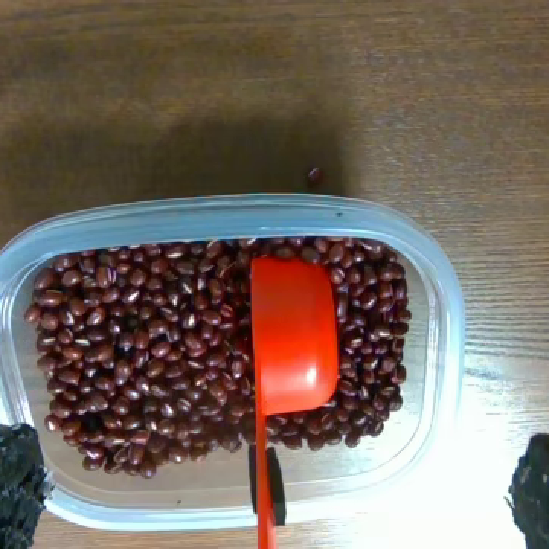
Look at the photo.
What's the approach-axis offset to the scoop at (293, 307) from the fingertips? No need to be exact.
about 8 cm
